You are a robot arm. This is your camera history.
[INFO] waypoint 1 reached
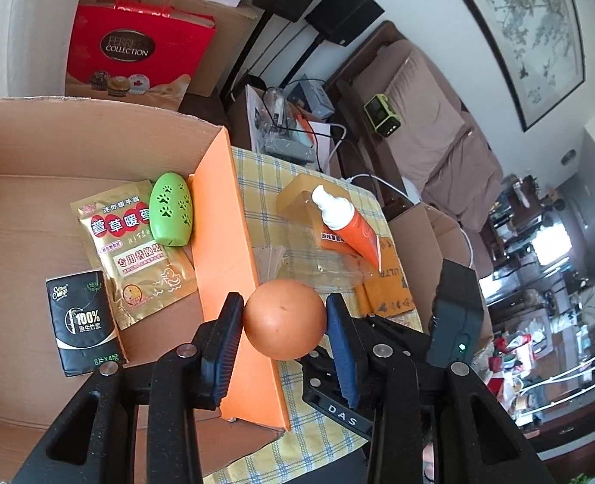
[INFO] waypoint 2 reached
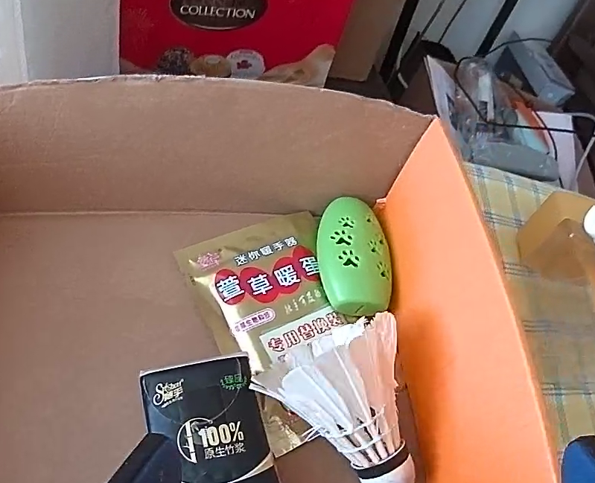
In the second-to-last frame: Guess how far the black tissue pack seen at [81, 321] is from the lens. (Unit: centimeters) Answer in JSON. {"answer_cm": 13.3}
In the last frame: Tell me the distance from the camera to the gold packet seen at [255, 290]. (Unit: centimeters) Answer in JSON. {"answer_cm": 24.6}
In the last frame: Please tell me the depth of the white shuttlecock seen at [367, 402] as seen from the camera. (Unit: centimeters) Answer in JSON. {"answer_cm": 17.5}
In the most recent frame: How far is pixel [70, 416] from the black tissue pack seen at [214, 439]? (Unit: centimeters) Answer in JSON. {"answer_cm": 8.2}
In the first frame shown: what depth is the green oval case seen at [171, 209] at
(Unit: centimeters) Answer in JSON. {"answer_cm": 21.4}
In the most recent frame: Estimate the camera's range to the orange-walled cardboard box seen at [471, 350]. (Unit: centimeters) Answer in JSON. {"answer_cm": 18.2}
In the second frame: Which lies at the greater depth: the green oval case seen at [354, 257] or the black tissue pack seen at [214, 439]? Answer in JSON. {"answer": "green oval case"}
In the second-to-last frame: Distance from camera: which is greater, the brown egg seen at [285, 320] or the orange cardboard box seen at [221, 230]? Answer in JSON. {"answer": "orange cardboard box"}
